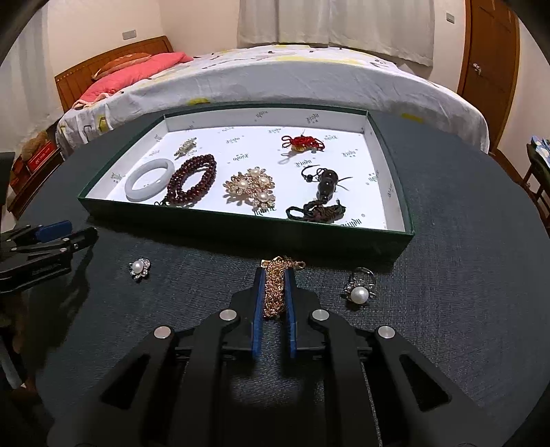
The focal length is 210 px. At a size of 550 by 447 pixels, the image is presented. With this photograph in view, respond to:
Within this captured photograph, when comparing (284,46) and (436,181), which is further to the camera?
(284,46)

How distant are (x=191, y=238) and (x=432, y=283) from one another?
19.5cm

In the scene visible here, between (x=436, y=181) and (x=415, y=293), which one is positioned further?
(x=436, y=181)

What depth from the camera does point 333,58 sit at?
0.486m

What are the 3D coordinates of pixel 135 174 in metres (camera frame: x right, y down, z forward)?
(-0.180, -0.061, 0.226)

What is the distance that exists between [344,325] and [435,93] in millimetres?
571

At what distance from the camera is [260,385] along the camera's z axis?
0.304ft

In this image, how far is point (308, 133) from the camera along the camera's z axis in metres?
0.264

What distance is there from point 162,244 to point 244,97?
465 millimetres

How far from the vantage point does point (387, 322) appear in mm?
111

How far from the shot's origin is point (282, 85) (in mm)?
442

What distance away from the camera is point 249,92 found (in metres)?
0.469

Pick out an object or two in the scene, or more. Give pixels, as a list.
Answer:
- gold chain (275,291)

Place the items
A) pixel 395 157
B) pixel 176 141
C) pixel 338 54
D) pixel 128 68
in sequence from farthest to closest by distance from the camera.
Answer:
1. pixel 128 68
2. pixel 338 54
3. pixel 176 141
4. pixel 395 157

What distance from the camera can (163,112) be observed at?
19.02 inches

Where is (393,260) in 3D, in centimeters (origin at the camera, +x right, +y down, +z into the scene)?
(8.5, 2.8, 13.4)

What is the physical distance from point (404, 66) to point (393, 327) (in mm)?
2025

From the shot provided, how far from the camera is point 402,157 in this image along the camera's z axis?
237 millimetres
